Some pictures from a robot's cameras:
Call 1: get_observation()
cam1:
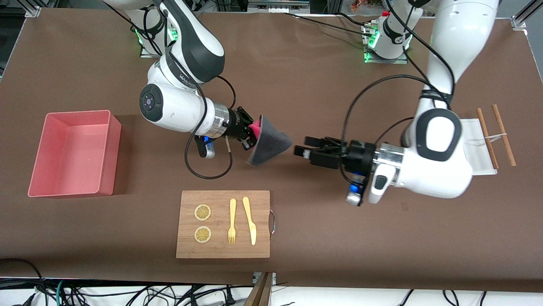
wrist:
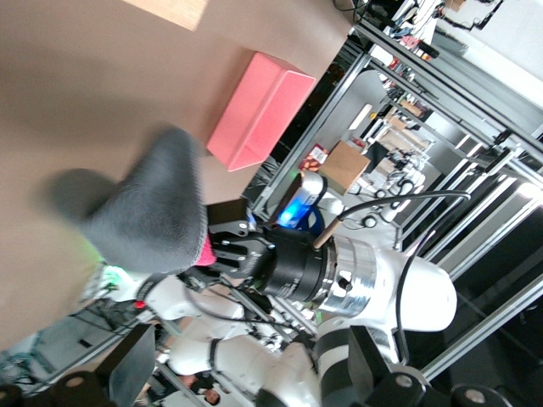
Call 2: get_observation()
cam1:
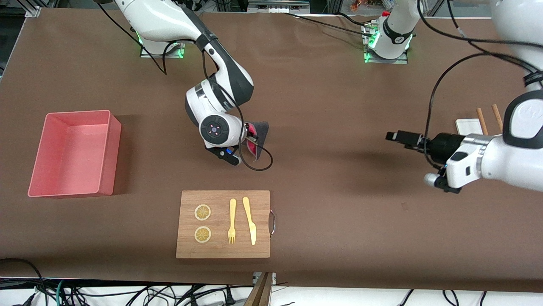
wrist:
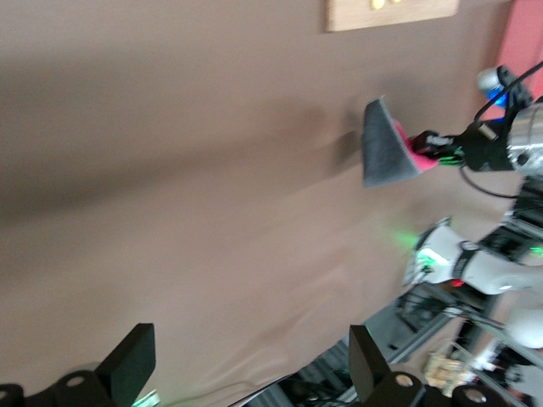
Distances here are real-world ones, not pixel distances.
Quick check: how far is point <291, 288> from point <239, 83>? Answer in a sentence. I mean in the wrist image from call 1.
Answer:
Measured in 3D, the distance from point <291, 288> to point <239, 83> is 26.4 inches.
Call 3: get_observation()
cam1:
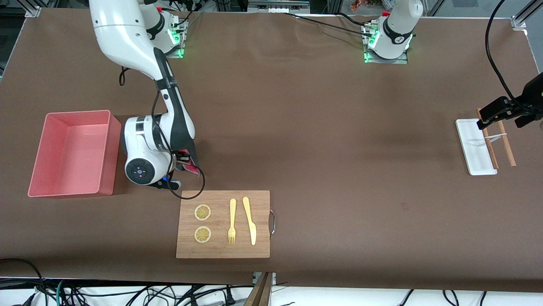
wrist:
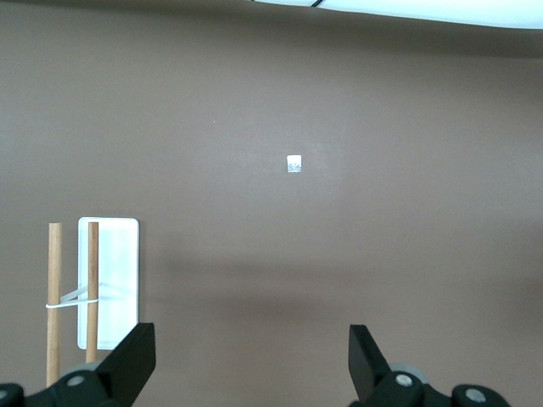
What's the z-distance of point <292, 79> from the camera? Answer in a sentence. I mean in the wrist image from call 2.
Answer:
Point <292, 79> sits 20.7 inches from the camera.
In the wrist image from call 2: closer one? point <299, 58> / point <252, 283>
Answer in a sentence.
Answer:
Between point <299, 58> and point <252, 283>, the one closer to the camera is point <299, 58>.
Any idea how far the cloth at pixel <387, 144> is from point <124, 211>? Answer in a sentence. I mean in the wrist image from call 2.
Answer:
The straight-line distance between the cloth at pixel <387, 144> and point <124, 211> is 16.4 inches.
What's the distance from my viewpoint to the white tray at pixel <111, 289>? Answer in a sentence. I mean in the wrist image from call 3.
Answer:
The white tray at pixel <111, 289> has a depth from the camera of 23.5 inches.
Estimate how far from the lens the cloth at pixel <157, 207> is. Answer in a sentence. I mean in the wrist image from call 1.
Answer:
The depth of the cloth at pixel <157, 207> is 13.9 inches.
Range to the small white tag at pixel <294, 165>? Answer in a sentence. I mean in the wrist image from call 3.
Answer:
The depth of the small white tag at pixel <294, 165> is 23.5 inches.
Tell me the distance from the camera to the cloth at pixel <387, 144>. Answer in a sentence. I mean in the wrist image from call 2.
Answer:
The depth of the cloth at pixel <387, 144> is 21.0 inches.
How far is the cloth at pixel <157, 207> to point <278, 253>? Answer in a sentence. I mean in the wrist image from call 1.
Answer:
Between the cloth at pixel <157, 207> and point <278, 253>, the distance is 5.6 inches.
